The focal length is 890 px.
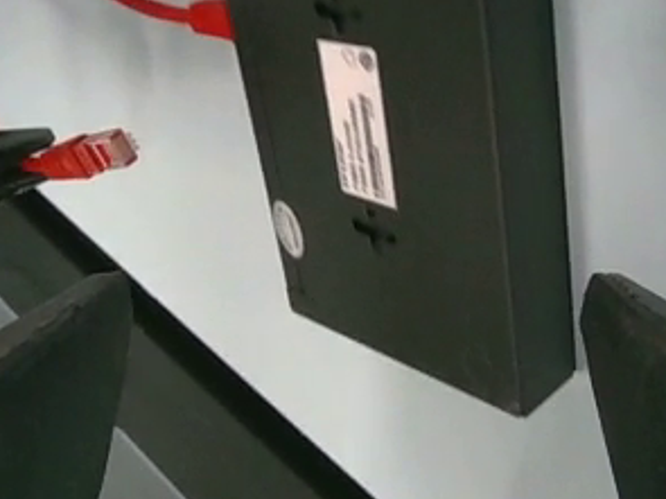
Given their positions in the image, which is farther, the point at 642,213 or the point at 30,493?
the point at 642,213

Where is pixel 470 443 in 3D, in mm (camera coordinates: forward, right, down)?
(326, 51, 71)

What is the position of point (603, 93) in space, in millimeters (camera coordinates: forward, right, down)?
(219, 69, -40)

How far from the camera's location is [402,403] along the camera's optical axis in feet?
1.138

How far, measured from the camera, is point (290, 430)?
0.437 metres

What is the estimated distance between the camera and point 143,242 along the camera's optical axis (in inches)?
18.24

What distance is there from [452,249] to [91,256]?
0.334m

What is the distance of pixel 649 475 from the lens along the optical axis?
12.1 cm

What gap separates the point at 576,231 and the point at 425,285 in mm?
48

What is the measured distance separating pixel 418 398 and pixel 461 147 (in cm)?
13.8

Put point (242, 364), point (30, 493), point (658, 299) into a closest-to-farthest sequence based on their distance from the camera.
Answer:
point (30, 493), point (658, 299), point (242, 364)

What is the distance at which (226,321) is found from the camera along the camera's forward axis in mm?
430

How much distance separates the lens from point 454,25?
0.213 m

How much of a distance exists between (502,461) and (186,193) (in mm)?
186

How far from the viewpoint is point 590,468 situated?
11.21 inches

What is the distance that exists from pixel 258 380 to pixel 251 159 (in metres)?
0.129

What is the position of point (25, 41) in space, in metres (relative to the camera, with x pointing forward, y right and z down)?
(0.463, -0.165, -0.112)

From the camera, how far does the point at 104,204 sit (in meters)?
0.479

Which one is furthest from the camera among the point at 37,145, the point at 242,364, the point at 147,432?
the point at 147,432

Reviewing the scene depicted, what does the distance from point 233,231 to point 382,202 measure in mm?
138

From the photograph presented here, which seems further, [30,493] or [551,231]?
[551,231]

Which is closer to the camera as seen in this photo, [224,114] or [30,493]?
[30,493]

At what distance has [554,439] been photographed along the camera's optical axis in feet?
0.956
